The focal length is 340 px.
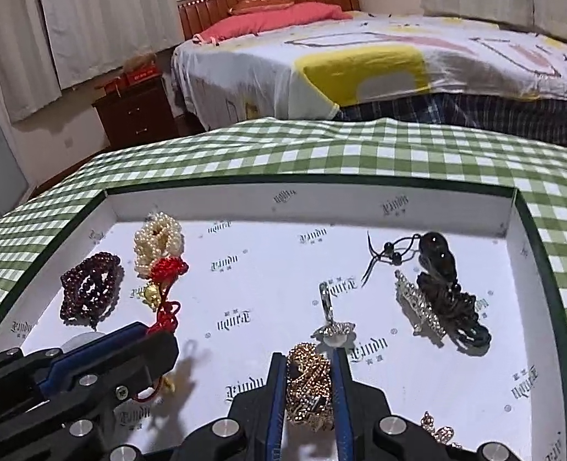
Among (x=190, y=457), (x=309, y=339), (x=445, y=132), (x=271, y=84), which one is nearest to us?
(x=190, y=457)

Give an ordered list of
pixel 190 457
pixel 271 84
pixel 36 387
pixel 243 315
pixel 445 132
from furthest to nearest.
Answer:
pixel 271 84 > pixel 445 132 > pixel 243 315 > pixel 36 387 > pixel 190 457

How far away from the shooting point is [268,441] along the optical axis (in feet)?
0.231

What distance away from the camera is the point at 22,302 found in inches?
7.84

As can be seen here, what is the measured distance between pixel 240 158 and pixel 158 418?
25.7cm

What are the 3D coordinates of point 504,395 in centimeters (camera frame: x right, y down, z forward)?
(9.4, 6.7, 10.8)

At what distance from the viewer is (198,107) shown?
147.4 cm

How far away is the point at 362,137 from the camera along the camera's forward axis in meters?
0.385

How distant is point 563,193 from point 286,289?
0.238 metres

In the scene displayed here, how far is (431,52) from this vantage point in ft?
1.545

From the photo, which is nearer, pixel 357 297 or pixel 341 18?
pixel 357 297

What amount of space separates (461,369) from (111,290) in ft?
0.700

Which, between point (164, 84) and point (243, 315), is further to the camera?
point (164, 84)

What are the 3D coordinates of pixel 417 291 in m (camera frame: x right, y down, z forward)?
(0.065, 0.029, 0.153)

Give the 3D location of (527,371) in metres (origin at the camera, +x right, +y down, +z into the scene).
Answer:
(0.110, 0.059, 0.112)

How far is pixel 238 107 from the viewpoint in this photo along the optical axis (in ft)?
2.462

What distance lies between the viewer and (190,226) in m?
0.257

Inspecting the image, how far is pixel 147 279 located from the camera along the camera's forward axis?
8.58 inches

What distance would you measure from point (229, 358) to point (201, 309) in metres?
0.041

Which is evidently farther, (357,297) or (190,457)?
(357,297)

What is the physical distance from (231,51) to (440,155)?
637 millimetres

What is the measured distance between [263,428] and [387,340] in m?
0.089

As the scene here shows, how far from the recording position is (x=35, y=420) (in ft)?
0.212
